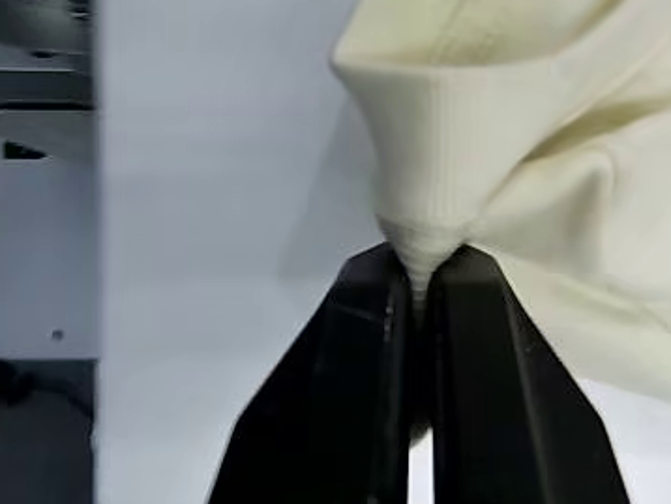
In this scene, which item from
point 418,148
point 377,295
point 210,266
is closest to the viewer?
point 377,295

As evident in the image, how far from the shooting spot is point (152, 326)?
0.415 ft

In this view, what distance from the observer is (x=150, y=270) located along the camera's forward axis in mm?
126

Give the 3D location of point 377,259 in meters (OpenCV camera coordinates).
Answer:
(0.006, 0.001, 0.081)

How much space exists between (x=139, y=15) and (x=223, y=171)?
0.037 m

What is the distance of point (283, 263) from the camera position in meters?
0.120

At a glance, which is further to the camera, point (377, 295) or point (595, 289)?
point (595, 289)

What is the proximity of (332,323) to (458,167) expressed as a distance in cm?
3.7

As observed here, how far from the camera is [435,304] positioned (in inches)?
2.94

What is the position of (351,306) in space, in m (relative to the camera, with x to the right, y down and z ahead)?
(0.002, 0.007, 0.072)

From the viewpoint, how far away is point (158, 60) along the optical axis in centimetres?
12.4

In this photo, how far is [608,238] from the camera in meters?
0.097

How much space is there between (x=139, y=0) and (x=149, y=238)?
5.0 cm

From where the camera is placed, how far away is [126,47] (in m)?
0.125

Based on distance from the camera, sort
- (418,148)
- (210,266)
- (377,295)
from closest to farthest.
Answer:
(377,295) → (418,148) → (210,266)

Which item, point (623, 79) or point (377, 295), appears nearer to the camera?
point (377, 295)

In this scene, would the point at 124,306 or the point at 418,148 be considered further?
the point at 124,306

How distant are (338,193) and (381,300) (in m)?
0.045

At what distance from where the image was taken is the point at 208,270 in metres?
0.124

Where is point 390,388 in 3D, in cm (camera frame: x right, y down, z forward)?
(0.6, 1.5, 6.3)

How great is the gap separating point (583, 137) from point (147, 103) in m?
0.089

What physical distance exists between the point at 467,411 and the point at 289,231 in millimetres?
67

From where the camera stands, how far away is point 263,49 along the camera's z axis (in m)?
0.119
